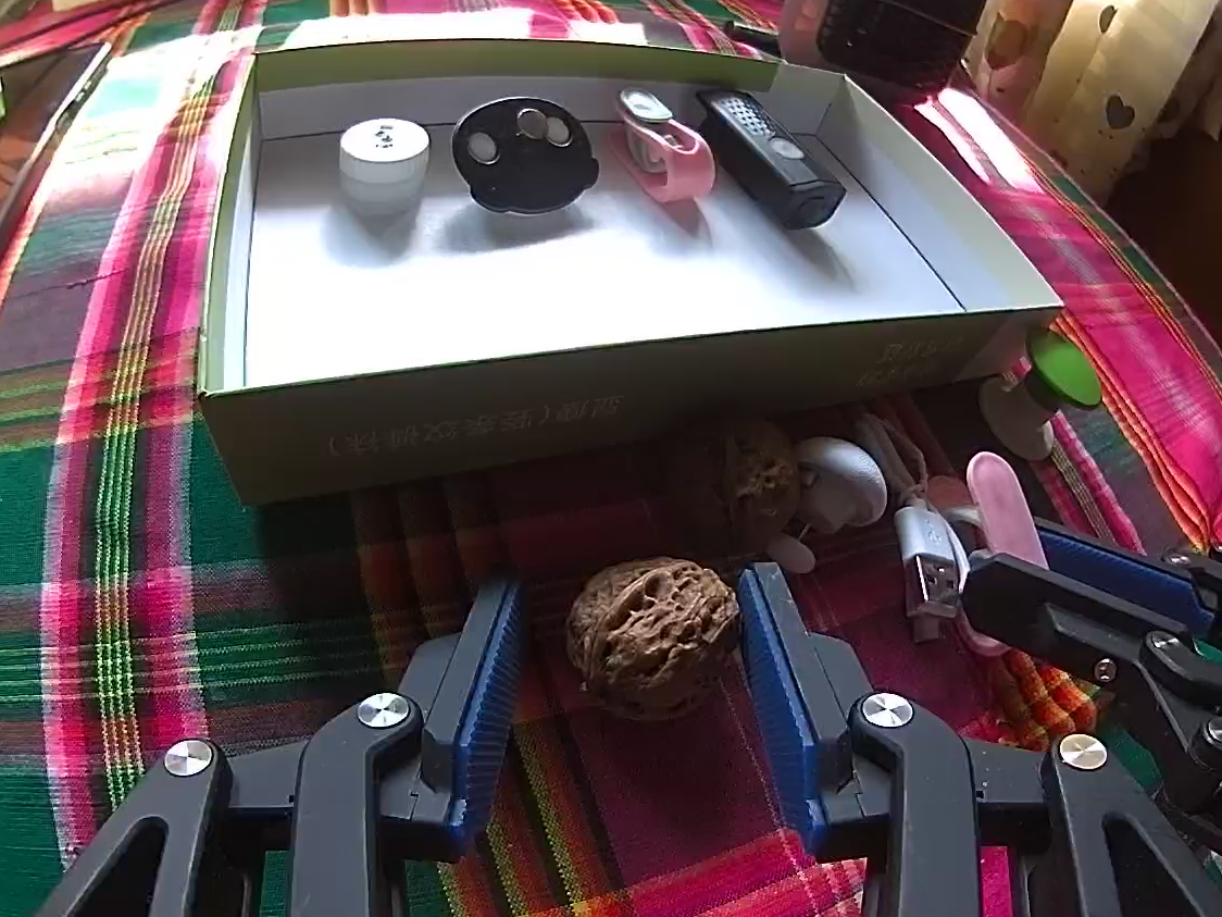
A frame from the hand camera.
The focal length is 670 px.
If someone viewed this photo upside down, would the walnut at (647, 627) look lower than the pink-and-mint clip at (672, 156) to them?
no
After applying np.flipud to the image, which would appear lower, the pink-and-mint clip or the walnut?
the pink-and-mint clip
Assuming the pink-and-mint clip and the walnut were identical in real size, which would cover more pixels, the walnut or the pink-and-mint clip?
the walnut
